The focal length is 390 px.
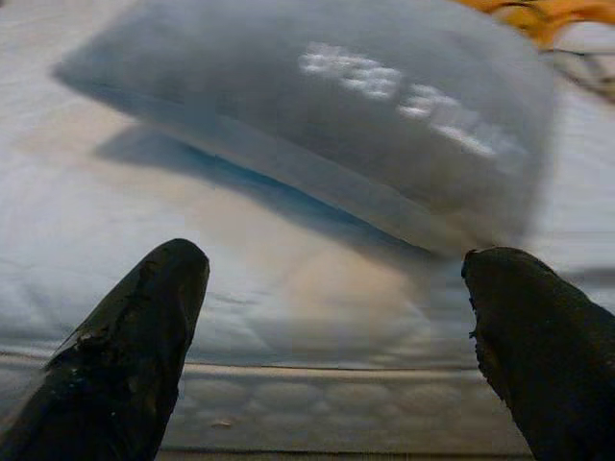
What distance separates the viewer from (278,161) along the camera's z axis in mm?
283

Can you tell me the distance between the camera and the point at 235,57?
0.266 meters

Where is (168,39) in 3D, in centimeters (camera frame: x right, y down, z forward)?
(-10.2, -13.8, 28.7)

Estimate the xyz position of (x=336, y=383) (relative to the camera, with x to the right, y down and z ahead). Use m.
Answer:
(0.025, 0.134, 0.334)

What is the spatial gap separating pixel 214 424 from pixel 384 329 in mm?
224

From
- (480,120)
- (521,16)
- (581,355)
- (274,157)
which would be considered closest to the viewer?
(581,355)

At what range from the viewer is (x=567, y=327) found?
0.067 m

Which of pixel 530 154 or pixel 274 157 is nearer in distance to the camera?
pixel 530 154

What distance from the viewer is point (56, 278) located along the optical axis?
0.316 metres

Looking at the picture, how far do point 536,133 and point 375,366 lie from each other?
20.7 cm

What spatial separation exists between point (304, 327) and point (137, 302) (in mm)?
242

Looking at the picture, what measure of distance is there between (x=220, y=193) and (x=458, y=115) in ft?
0.719

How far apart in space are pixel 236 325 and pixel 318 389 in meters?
0.099

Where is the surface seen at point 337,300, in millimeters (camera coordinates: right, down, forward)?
(23, 57, 306)

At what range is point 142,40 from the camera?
0.296 metres

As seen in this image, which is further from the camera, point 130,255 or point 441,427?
point 441,427

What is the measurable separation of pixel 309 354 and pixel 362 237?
104mm

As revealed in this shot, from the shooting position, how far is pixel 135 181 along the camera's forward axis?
1.221 ft

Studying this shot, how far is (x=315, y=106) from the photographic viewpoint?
0.247 m

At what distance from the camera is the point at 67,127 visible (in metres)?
0.433

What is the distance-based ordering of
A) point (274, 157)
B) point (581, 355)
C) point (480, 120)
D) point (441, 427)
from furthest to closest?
point (441, 427)
point (274, 157)
point (480, 120)
point (581, 355)

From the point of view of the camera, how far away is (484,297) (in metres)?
0.090

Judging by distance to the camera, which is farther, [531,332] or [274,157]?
[274,157]
